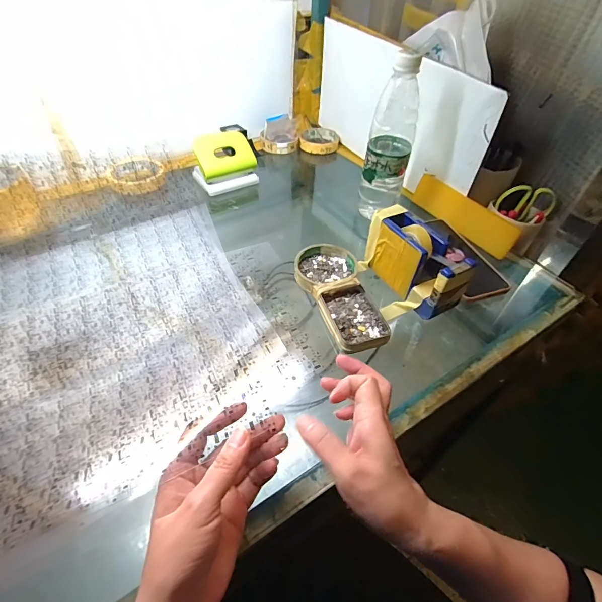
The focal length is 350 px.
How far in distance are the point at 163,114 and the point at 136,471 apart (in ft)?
2.17

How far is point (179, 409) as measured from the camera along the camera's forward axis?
0.30 metres

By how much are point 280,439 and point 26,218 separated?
1.638ft

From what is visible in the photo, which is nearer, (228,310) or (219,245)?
(228,310)

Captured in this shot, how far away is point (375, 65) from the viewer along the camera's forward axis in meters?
0.63

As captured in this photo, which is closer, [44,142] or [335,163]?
[44,142]

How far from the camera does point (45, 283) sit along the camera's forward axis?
462mm

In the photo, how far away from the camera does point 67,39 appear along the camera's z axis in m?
0.67

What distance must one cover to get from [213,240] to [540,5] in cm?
59.2

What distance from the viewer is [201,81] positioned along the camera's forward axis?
27.90 inches

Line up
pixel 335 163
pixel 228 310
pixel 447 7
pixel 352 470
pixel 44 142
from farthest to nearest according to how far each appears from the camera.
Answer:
pixel 335 163, pixel 447 7, pixel 44 142, pixel 228 310, pixel 352 470

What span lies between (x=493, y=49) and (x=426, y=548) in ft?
2.41

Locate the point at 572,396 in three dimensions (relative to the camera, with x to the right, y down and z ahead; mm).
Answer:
(1241, 439, 1624)

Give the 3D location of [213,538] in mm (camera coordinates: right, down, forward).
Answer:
(-57, 154, 230)

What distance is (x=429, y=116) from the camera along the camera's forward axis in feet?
1.85

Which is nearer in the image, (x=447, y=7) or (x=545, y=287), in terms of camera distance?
(x=545, y=287)

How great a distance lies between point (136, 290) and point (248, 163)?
31.4cm

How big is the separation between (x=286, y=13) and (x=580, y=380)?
67.84 inches

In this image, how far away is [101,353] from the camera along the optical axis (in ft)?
1.28

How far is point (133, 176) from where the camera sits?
586mm

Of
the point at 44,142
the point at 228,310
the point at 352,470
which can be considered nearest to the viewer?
the point at 352,470

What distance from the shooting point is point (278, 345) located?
1.079 feet

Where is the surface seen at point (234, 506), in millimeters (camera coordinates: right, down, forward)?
(-51, 159, 275)
